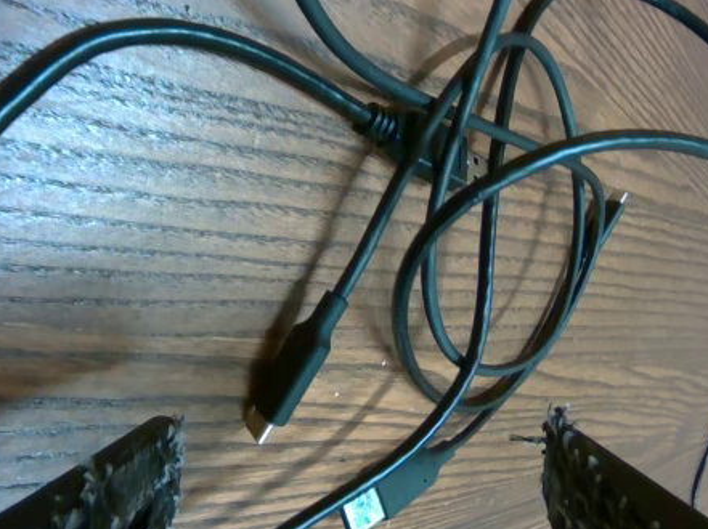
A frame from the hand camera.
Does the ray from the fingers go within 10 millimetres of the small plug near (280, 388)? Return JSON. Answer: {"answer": false}
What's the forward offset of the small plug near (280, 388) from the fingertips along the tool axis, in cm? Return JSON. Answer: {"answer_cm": 3}
